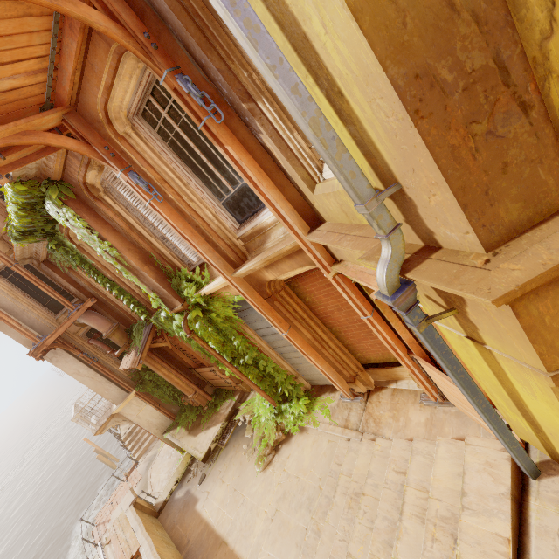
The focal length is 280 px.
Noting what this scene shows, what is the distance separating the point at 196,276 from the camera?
6820 mm

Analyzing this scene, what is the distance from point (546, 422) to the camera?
8.00ft

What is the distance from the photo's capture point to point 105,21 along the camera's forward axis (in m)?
3.07

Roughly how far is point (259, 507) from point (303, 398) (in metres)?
2.82

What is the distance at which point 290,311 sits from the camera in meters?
6.33

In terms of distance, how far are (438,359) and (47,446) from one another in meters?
105

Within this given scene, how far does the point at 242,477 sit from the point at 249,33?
32.1ft

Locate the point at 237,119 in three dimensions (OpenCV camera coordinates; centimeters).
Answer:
(-56, -212, 370)

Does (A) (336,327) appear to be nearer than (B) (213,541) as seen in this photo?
Yes

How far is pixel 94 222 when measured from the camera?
6.58 metres

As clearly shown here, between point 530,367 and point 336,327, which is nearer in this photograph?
point 530,367

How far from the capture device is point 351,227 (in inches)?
130

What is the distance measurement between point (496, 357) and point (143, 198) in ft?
18.4

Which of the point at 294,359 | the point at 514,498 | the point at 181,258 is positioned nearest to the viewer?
the point at 514,498

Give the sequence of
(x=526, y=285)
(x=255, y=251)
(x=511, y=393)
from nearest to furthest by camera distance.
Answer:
(x=526, y=285) → (x=511, y=393) → (x=255, y=251)

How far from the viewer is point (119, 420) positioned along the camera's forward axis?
12.5 metres

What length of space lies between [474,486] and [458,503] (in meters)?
0.40

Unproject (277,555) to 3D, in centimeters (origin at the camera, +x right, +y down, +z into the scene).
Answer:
(-5, 586, 595)

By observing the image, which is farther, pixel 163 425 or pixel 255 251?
pixel 163 425

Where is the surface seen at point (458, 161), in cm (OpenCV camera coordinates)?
(90, -60, 141)

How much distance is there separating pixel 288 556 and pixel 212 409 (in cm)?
659

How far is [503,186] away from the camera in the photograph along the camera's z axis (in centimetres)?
146

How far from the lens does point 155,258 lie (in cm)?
699
